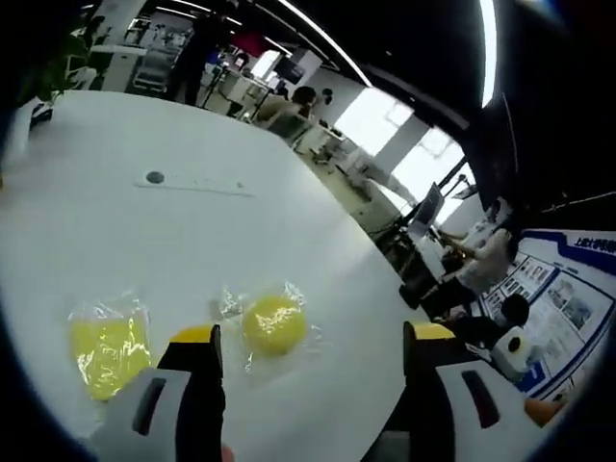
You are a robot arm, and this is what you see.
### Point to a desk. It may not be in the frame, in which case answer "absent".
(192, 231)

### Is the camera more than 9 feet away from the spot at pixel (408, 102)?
yes

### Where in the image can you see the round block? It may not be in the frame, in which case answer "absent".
(274, 323)

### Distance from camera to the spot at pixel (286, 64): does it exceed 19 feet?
no

